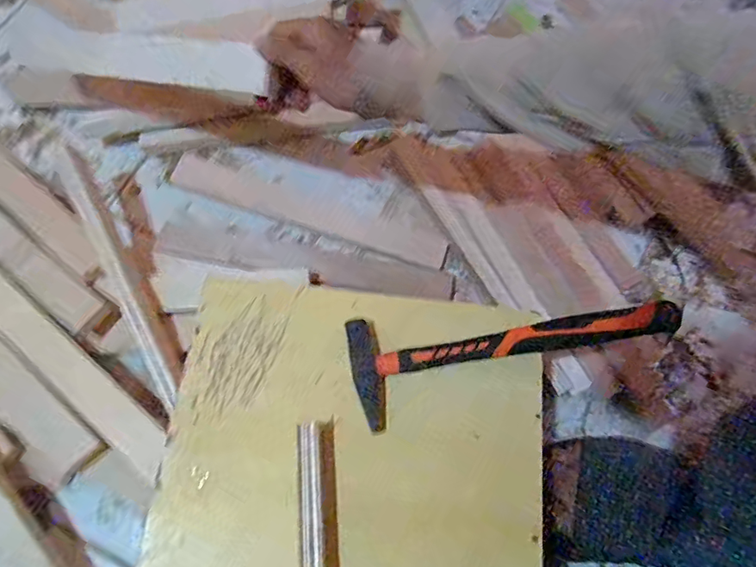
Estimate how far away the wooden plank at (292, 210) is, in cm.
63.8
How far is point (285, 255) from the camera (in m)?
0.608
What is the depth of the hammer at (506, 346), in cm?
44.7
